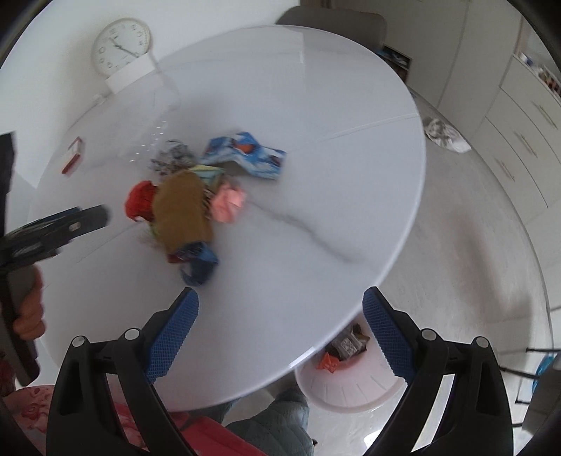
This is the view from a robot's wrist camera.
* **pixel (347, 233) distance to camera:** 21.7 centimeters
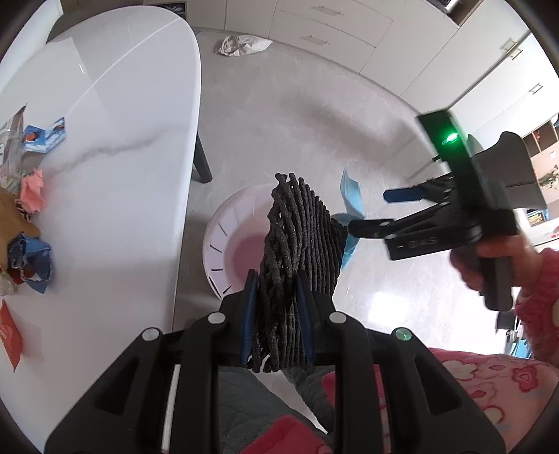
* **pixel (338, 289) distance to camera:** 90.1 centimeters
